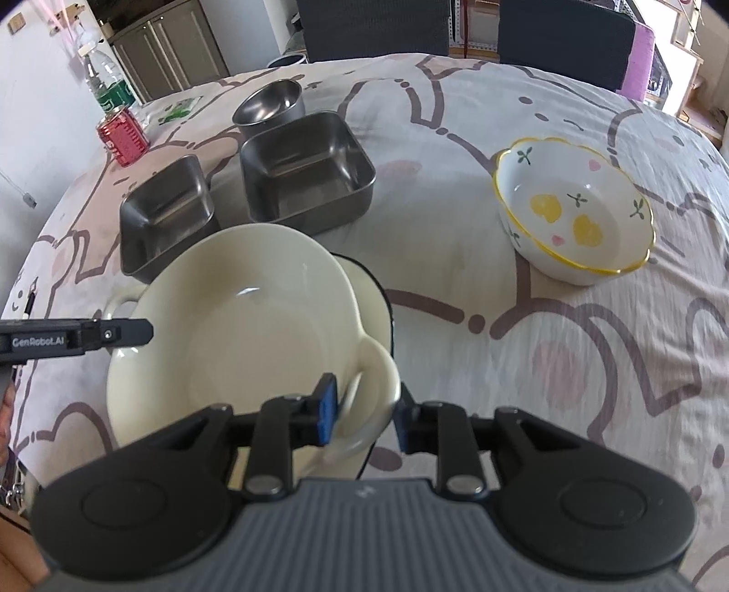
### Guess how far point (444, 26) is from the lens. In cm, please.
63.3 centimetres.

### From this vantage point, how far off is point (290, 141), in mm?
317 millimetres.

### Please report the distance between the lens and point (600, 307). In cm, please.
22.3 centimetres.

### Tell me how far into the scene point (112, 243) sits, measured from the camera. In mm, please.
340 millimetres.

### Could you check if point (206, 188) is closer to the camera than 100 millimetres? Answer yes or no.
No.

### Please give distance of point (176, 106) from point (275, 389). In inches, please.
23.8 inches.

